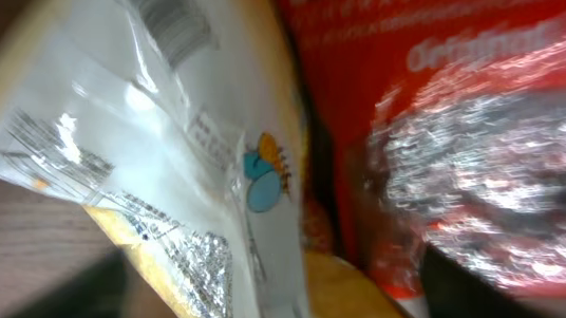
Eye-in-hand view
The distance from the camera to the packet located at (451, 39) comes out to 8.6 cm.
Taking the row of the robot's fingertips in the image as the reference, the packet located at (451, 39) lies above it.
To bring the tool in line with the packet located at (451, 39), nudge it right.
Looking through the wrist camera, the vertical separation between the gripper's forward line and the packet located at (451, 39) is 5.7 cm up.
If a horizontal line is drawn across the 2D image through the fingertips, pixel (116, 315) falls below it.
